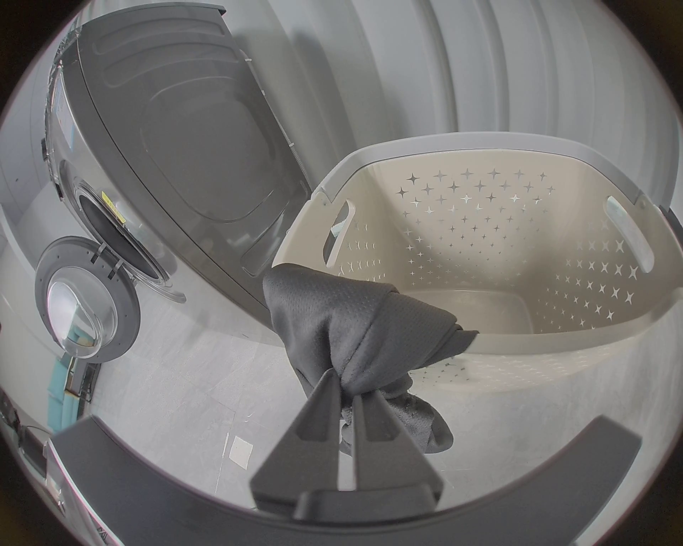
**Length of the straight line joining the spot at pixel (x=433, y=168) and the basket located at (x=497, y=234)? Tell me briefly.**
Straight line: 16.8 cm.

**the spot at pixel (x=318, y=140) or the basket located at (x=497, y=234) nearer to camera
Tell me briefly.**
The basket located at (x=497, y=234) is the nearer one.

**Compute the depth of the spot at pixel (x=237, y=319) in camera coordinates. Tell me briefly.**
About 35.4 cm.

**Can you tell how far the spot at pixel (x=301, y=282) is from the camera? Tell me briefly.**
Its depth is about 9.6 cm.

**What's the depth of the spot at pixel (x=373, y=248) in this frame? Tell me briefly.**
30.1 cm, roughly.

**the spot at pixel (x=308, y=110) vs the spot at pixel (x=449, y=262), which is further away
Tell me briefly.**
Probably the spot at pixel (x=308, y=110).

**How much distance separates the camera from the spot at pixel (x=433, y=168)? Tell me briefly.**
Somewhere near 22.5 cm.

